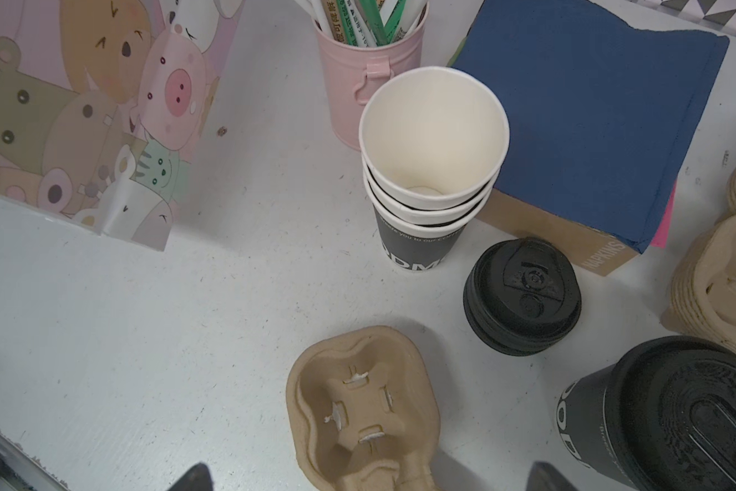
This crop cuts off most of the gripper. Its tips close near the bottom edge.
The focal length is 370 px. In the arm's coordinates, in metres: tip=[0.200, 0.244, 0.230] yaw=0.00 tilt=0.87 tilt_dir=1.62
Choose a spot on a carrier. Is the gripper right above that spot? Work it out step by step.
Carrier: at (366, 435)
Where the gripper would land: (365, 457)
Offset right in the picture ~ 0.002 m
Offset up in the picture ~ 0.014 m
Picture right, in the arm's axes = (cos(yaw), sin(yaw)) = (cos(0.00), sin(0.00)) = (1.000, 0.000)
Picture up, in the arm's axes = (-sin(yaw), cos(yaw)) = (0.000, 1.000)
Move = offset right * picture right + offset up * picture up = 0.002 * (1.000, 0.000) + 0.014 * (0.000, 1.000) = (0.002, 0.014) m
Goal = tip + move = (0.200, 0.244) + (0.002, 0.014) = (0.202, 0.258) m
Length of the move = sqrt(0.002**2 + 0.014**2) = 0.014 m
Lined up (within 0.02 m)? 0.014 < 0.02, so yes
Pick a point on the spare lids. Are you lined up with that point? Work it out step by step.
Spare lids: at (520, 297)
Where the gripper would land: (365, 457)
Offset right in the picture ~ 0.121 m
Offset up in the picture ~ 0.105 m
Picture right, in the arm's axes = (cos(yaw), sin(yaw)) = (cos(0.00), sin(0.00)) = (1.000, 0.000)
Picture up, in the arm's axes = (-sin(yaw), cos(yaw)) = (0.000, 1.000)
Move = offset right * picture right + offset up * picture up = 0.121 * (1.000, 0.000) + 0.105 * (0.000, 1.000) = (0.121, 0.105) m
Goal = tip + move = (0.200, 0.244) + (0.121, 0.105) = (0.321, 0.349) m
Length of the move = sqrt(0.121**2 + 0.105**2) = 0.160 m
Lined up (within 0.02 m)? 0.160 >= 0.02, so no
